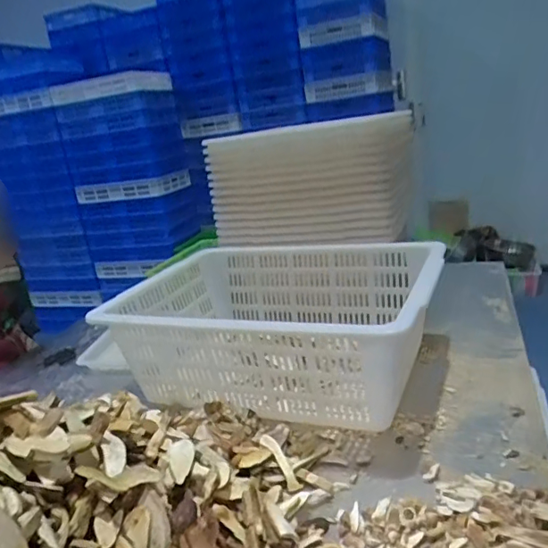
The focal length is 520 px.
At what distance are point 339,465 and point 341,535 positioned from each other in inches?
4.73

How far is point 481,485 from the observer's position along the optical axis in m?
0.604

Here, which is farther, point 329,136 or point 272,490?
point 329,136

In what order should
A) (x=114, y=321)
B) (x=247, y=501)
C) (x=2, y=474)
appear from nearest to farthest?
(x=2, y=474) < (x=247, y=501) < (x=114, y=321)

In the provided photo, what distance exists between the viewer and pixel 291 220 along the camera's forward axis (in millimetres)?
1176

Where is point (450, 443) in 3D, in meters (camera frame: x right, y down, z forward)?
(0.239, 0.229, 0.700)

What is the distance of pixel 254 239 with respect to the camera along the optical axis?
121.2 cm

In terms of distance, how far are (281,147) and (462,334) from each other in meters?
0.557

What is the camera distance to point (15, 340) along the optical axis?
4.716 ft

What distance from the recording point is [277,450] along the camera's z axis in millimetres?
696

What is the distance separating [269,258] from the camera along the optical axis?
119.2 centimetres

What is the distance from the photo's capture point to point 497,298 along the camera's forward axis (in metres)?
1.132

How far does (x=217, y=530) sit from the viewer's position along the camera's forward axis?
0.527 metres

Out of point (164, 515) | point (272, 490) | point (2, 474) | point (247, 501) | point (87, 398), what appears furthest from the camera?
point (87, 398)

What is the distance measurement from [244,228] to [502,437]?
73.7 centimetres

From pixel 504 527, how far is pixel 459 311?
0.567 metres

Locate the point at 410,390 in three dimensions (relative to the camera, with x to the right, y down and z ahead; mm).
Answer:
(246, 210, 932)

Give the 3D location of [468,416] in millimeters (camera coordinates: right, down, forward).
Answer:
(283, 208, 753)

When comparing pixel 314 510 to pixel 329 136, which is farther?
pixel 329 136

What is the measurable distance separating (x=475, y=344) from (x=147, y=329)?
584mm

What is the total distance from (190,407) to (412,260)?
0.496m

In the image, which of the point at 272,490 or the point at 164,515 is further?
the point at 272,490

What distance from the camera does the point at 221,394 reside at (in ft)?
2.806
